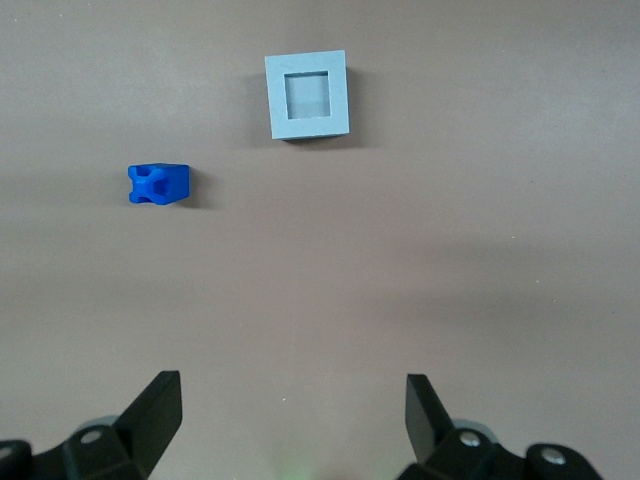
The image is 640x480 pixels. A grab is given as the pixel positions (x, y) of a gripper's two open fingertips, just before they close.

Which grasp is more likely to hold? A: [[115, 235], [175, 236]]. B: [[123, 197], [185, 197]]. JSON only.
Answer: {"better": "B", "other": "misses"}

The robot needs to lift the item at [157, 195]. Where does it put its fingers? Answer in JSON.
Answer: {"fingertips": [[156, 156], [157, 210]]}

